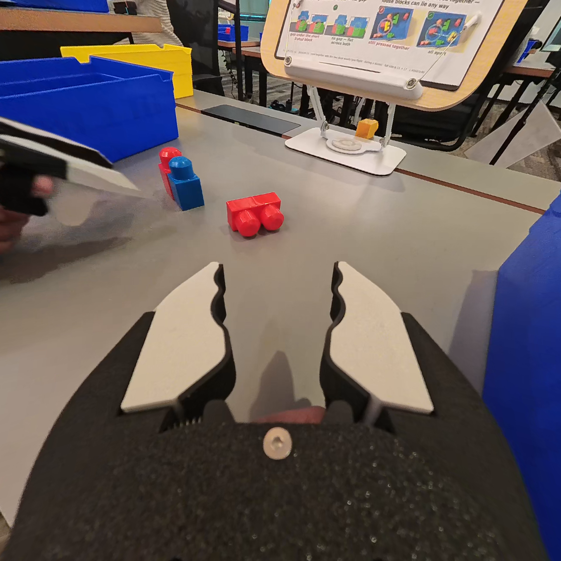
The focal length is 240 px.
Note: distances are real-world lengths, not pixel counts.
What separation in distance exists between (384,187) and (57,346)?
0.457 meters

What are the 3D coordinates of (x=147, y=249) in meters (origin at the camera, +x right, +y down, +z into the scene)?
(-0.147, -0.035, 0.262)

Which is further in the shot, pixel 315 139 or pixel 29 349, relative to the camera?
pixel 315 139

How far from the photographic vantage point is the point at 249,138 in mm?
508

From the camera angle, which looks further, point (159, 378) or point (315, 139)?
point (315, 139)

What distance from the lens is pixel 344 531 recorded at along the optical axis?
0.126 feet

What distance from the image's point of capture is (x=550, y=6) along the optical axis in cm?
346.9

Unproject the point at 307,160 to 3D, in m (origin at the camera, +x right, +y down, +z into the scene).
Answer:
(0.053, -0.232, 0.454)

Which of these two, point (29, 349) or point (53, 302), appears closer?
point (29, 349)

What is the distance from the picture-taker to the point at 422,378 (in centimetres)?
6.6

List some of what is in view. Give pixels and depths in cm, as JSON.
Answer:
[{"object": "bin", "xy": [91, 106], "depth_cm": 32.9}, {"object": "small cube", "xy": [366, 128], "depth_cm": 53.4}]

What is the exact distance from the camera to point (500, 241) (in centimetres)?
31.2

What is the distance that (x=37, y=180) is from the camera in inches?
7.18

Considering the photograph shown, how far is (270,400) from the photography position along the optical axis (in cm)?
16.7

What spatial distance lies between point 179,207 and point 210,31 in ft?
4.934

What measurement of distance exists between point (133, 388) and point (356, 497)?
0.190 ft

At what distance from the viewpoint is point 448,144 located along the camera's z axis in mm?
2536

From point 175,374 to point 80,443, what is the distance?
2.3cm
